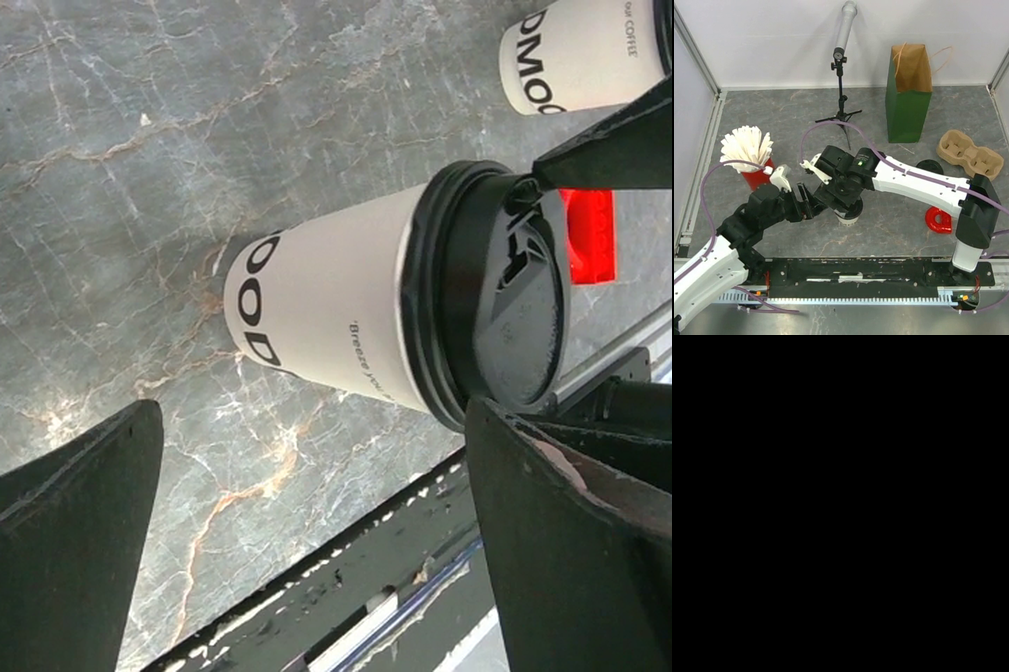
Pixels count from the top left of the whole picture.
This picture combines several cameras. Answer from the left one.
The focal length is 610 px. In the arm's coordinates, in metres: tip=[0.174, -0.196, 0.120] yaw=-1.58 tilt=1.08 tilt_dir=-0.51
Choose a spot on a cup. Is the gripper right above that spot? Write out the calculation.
Cup: pixel (333, 315)
Going straight down, the gripper lands at: (115, 387)
Gap right in the picture ≈ 0.041 m
Gap up in the picture ≈ 0.026 m
Picture right, in the arm's axes = (cos(yaw), sin(yaw)) = (cos(-1.58), sin(-1.58)) = (-0.009, -1.000)
Picture up, in the arm's axes = (-sin(yaw), cos(yaw)) = (1.000, -0.009)
Move = gap right * picture right + gap up * picture up = 0.041 * (-0.009, -1.000) + 0.026 * (1.000, -0.009) = (0.026, -0.041) m
Target = tip + move = (0.174, -0.196) + (0.026, -0.041) = (0.200, -0.237) m
Distance to move = sqrt(0.026^2 + (-0.041)^2) = 0.049 m
Lined up (within 0.02 m)? 0.049 >= 0.02, so no
